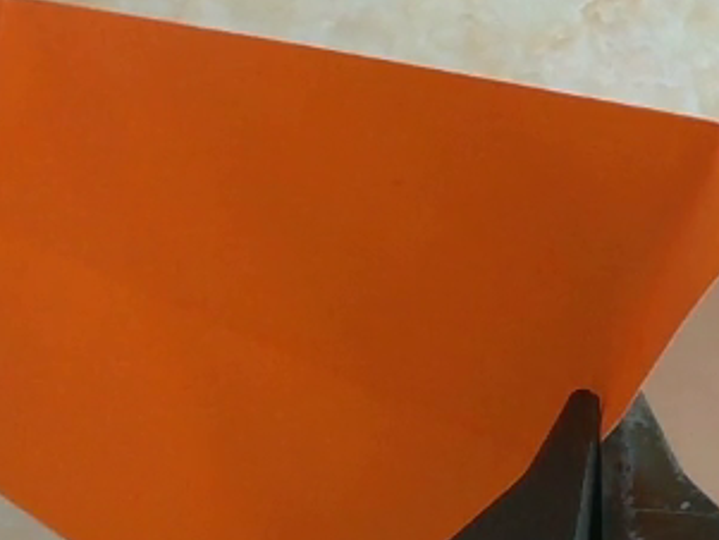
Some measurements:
At what distance from the camera does pixel [574, 3] appear? (Unit: mm) Reply in plain English.
Pixel [574, 3] has a depth from the camera of 595mm.
Between pixel [266, 25] and pixel [670, 27], which is further from where the shot was taken? Reply in plain English.
Looking at pixel [670, 27] and pixel [266, 25], the one further back is pixel [670, 27].
Judging by depth only, is pixel [550, 538] nearer to the viewer than pixel [533, 5]?
Yes.
what depth is pixel [710, 46] at
(Unit: mm) Reply in plain English.
Pixel [710, 46] lies at roughly 613mm from the camera.
